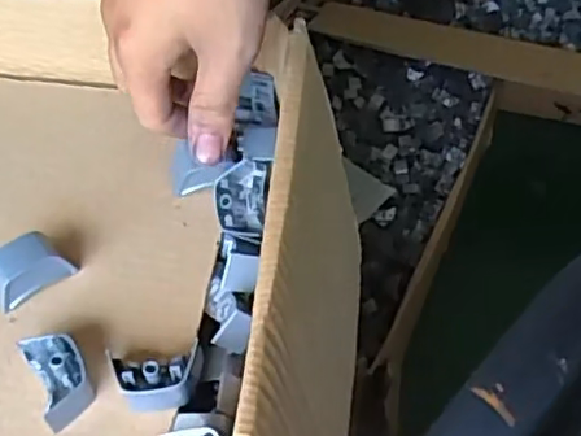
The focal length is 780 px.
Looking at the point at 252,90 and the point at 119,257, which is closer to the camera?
the point at 119,257

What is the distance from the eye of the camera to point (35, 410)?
33.5cm

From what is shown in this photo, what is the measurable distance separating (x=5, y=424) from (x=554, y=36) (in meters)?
1.408

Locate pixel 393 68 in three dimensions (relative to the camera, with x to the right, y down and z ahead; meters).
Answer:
(0.171, -0.249, 1.293)

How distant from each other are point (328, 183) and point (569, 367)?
183mm

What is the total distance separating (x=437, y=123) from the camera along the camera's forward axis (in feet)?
4.050

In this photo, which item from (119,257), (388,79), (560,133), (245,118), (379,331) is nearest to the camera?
(119,257)

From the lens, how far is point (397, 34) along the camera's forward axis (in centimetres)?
135.6

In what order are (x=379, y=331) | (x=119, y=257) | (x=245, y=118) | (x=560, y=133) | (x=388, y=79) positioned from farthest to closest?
(x=560, y=133), (x=388, y=79), (x=379, y=331), (x=245, y=118), (x=119, y=257)

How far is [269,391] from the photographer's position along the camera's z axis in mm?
283

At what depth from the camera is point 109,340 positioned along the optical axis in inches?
13.98

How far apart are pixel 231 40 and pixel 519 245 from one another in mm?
1124

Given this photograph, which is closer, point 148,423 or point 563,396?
point 148,423

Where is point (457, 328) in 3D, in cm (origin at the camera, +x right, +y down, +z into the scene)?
(27.8, 18.5, 129.4)

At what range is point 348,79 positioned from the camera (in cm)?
126.7

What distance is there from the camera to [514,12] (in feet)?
5.029

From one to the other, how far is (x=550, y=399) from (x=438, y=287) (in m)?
0.877

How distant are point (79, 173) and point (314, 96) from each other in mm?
140

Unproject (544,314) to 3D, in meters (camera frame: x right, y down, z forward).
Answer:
(0.158, 0.060, 0.483)

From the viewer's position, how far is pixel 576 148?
4.848 ft

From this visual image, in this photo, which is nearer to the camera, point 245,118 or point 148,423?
point 148,423

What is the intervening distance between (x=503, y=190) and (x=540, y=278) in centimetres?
17.0

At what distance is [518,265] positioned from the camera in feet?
4.452
